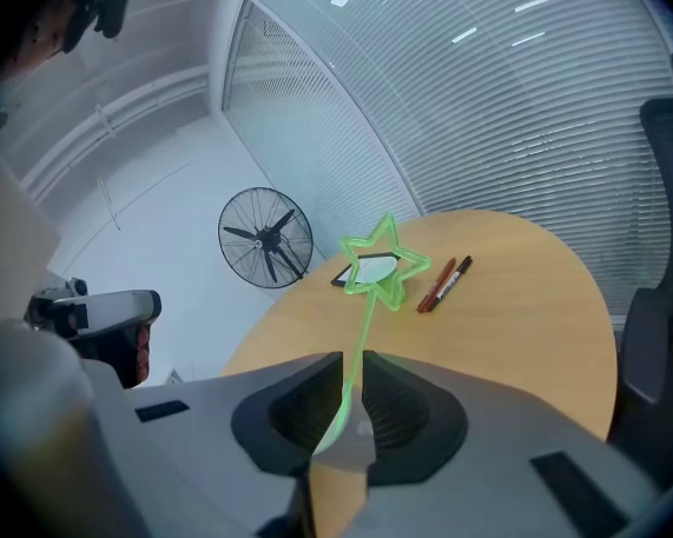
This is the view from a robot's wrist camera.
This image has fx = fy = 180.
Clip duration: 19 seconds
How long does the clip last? 19 seconds
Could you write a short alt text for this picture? A gripper holds a green star-shaped wand in front of a round wooden table in a room with blinds.
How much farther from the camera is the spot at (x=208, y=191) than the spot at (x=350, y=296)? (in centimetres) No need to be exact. 90 centimeters farther.
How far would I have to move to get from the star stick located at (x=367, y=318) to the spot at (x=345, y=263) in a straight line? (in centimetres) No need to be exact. Approximately 37 centimeters.
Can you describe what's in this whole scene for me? A gripper with dark fingertips is in the foreground, with a translucent green star on a stick between its fingers. Behind it is a light wooden table with two markers and a dark-edged item with a pale oval surface. A black fan, white walls, blinds and part of a dark chair are in the background.
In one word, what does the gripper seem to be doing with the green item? Holding
